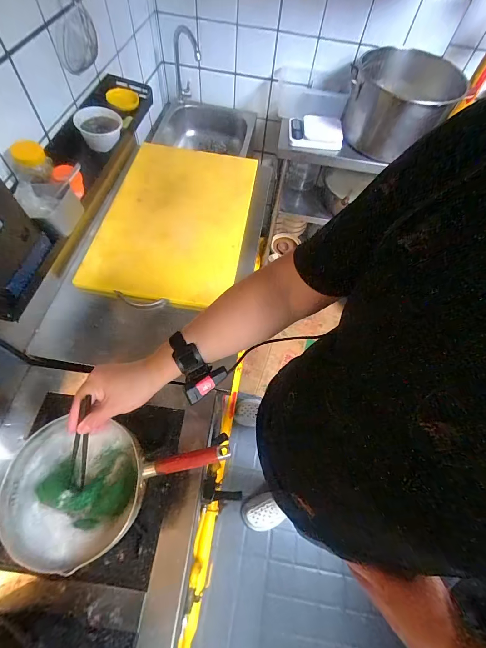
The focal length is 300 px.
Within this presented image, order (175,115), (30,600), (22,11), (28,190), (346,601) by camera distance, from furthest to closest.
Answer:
1. (175,115)
2. (346,601)
3. (22,11)
4. (28,190)
5. (30,600)

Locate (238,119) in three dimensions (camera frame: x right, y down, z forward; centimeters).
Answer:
(-2.0, -85.5, 126.9)

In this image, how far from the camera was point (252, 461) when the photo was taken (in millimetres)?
1280

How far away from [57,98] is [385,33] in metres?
1.049

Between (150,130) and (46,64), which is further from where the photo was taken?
(150,130)

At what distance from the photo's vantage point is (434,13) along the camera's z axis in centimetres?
95.2

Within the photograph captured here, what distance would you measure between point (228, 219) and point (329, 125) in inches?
21.78

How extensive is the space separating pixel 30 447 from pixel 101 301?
36.0 centimetres

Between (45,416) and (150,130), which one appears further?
(150,130)

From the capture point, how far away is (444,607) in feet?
1.133

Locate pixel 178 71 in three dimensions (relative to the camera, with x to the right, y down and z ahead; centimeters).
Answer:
(-25.3, -99.5, 119.8)

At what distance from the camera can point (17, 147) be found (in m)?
0.577

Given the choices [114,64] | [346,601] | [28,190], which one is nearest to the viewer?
[28,190]

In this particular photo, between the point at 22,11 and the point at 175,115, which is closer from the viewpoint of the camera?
the point at 22,11

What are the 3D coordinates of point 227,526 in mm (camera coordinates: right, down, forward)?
(-59, 784, 1177)

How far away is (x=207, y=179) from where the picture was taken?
97.0 cm

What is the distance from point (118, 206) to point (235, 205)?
0.340 m

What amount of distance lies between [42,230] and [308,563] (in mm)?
1376

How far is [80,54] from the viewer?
75.2 centimetres

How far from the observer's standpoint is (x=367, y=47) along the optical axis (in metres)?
1.030

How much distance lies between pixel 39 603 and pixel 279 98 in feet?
5.230

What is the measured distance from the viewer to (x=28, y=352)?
67.6cm

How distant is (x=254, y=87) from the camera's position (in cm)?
122.3
